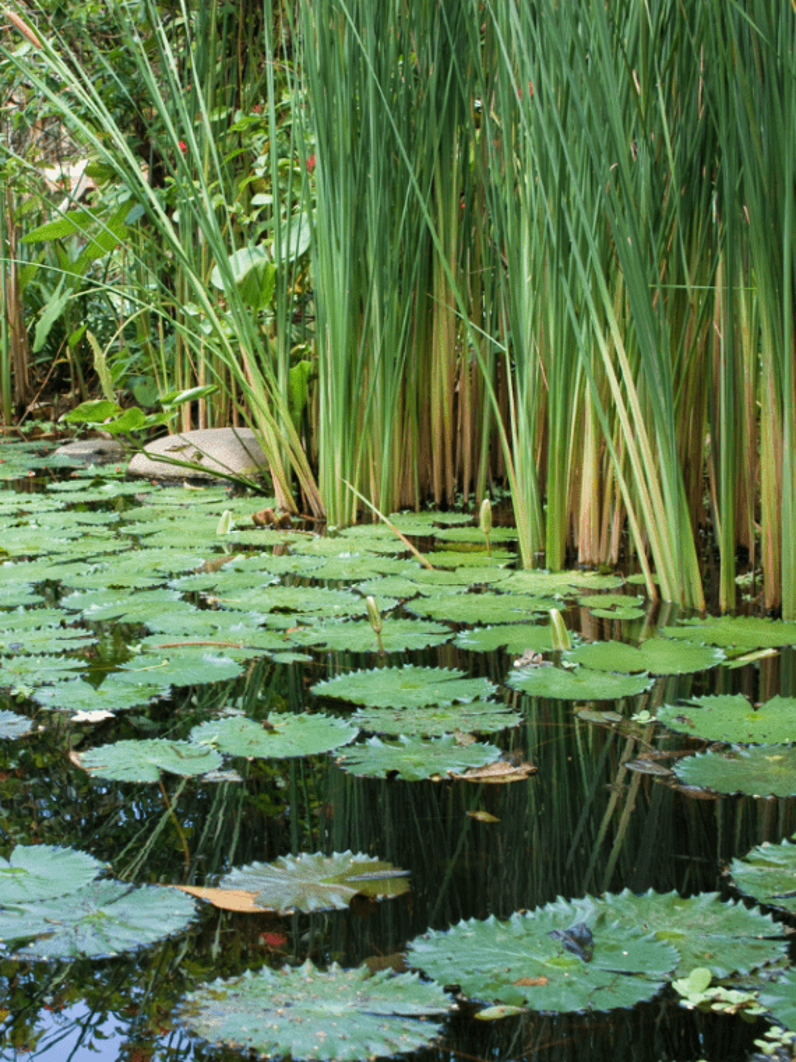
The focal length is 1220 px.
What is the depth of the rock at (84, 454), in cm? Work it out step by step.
Opposite edges: (51, 459), (124, 451)
Physical size ≈ 26.1 cm
Size in the image = √((124 − 51)² + (459 − 451)²) = 73 px
Depth = focal length × physical size ÷ size in the image = 1220 × 26.1 ÷ 73 = 436.2 cm
